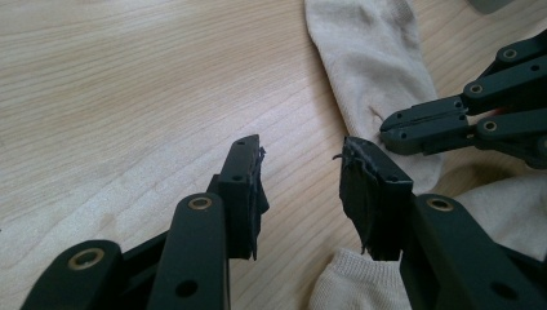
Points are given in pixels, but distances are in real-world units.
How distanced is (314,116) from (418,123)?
5.5 cm

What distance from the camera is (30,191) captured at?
0.11 m

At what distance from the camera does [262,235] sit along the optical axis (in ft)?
0.43

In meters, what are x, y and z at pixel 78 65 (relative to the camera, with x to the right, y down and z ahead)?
(-0.094, -0.043, 0.133)

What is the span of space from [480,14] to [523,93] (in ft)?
0.52

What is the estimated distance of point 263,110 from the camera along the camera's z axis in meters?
0.15

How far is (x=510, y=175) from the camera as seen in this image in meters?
0.19

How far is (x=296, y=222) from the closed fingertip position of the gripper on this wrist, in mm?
36

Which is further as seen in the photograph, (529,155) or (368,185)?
(529,155)

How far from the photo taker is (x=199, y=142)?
0.14 meters

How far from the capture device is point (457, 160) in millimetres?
181

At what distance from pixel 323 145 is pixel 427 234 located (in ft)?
0.33

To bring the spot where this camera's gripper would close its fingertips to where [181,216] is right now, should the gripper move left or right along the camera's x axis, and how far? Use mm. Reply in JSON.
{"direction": "left", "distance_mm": 31}

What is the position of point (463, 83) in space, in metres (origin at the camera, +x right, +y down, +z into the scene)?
(0.142, -0.054, 0.207)

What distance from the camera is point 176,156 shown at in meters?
0.13

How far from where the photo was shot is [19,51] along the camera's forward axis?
128mm

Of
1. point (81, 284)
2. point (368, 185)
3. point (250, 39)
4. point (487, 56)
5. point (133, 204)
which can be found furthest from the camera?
point (487, 56)

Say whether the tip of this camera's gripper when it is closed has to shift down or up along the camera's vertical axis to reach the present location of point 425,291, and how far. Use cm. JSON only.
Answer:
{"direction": "down", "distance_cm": 2.5}

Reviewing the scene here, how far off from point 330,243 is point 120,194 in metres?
0.10

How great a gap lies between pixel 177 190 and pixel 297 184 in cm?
5.9

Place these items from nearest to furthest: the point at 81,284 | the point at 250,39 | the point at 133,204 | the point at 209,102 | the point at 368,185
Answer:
1. the point at 81,284
2. the point at 368,185
3. the point at 133,204
4. the point at 209,102
5. the point at 250,39

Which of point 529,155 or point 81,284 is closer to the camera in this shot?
point 81,284

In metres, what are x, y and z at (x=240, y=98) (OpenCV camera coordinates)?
(-0.018, -0.031, 0.152)

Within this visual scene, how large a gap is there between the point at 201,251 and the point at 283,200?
86mm

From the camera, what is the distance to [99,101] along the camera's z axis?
131 mm

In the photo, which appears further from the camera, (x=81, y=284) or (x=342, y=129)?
(x=342, y=129)

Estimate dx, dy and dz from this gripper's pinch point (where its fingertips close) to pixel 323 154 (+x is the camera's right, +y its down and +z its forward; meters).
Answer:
(0.018, -0.008, 0.042)
